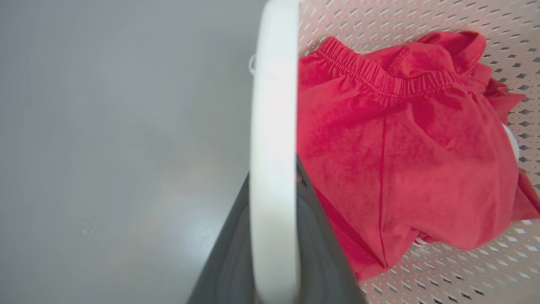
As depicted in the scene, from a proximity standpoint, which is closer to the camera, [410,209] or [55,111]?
[410,209]

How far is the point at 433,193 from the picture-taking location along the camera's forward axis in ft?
0.411

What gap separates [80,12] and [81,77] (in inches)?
3.81

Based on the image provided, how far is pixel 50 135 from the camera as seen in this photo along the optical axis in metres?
0.233

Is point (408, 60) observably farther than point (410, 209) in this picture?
Yes

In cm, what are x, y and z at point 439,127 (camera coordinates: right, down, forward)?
(11.8, -1.2, 13.8)

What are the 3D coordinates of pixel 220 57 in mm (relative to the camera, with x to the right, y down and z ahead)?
(-52, -96, 224)

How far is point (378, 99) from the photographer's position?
154 millimetres

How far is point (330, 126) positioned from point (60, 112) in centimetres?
30.7

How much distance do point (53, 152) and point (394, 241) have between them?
0.346m

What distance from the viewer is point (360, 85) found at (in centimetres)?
15.5

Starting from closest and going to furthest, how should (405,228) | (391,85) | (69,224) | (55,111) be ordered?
1. (405,228)
2. (391,85)
3. (69,224)
4. (55,111)

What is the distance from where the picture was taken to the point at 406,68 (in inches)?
6.23

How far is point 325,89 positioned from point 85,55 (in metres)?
0.283

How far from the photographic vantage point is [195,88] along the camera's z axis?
22.2 cm

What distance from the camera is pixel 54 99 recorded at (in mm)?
244

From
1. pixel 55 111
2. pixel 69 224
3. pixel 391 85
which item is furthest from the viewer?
pixel 55 111

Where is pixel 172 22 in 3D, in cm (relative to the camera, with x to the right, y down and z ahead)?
(-11.1, -14.4, 23.6)

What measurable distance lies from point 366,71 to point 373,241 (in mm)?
119

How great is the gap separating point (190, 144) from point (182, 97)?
0.055m

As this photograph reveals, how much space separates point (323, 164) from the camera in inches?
5.68

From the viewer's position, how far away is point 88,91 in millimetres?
227

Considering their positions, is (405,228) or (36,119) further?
(36,119)
